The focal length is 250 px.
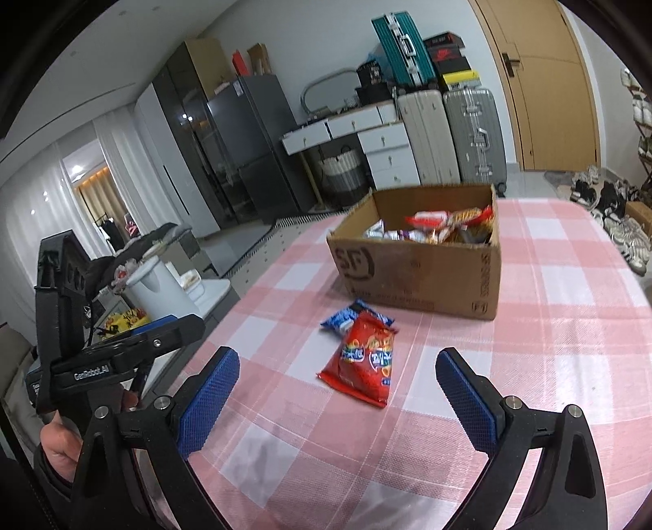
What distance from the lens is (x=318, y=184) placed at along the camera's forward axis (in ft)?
8.781

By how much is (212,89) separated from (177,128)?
2.974 feet

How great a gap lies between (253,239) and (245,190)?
0.642m

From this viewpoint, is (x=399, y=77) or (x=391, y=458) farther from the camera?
(x=399, y=77)

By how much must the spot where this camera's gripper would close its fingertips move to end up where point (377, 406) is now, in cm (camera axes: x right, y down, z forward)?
(4.3, 9.9, 12.1)

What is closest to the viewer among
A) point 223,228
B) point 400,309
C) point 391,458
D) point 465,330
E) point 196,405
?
point 196,405

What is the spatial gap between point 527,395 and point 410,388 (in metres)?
0.134

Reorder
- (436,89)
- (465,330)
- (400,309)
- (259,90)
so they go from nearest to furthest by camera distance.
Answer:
(465,330) → (400,309) → (436,89) → (259,90)

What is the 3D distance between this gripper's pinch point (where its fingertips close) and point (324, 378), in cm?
18.9

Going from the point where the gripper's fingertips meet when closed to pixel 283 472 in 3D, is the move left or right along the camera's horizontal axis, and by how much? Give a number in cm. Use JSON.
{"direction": "left", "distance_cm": 6.2}

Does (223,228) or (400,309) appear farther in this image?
(223,228)

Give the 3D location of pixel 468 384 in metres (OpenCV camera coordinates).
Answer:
(0.048, 0.038, 0.079)

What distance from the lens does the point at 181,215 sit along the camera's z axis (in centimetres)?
339.0

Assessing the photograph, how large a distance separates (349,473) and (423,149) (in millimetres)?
2317

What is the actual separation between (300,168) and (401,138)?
1.191m

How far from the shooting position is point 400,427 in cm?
22.1

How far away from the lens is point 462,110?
1.520m

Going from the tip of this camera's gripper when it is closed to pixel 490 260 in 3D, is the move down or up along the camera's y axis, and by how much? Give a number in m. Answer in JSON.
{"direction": "up", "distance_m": 0.059}

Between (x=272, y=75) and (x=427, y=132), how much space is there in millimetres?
1854

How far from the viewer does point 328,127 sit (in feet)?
6.747

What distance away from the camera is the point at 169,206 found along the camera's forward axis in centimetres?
324.6

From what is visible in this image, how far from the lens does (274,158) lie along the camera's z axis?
2.338 meters

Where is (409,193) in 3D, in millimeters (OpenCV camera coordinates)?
(124, -156, 404)

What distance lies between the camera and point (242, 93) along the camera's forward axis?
6.104ft

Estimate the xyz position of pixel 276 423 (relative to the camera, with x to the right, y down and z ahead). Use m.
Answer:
(-0.076, 0.174, 0.269)

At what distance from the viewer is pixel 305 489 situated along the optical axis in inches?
7.56

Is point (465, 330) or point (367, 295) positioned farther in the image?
point (367, 295)
